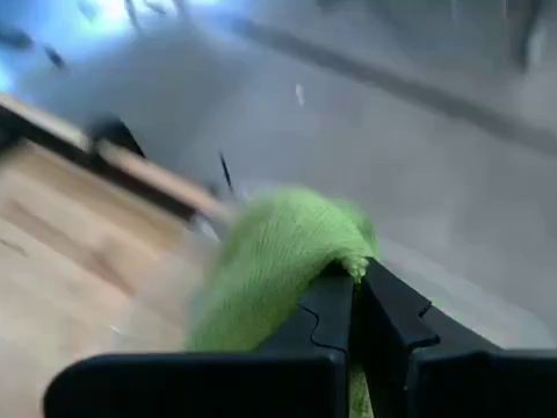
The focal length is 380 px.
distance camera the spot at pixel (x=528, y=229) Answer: 52.9in
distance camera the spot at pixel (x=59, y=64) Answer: 76.3in
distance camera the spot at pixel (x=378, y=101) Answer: 67.4in
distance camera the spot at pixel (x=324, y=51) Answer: 75.4in
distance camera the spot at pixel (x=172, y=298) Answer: 15.8in
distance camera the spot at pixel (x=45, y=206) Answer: 18.5in
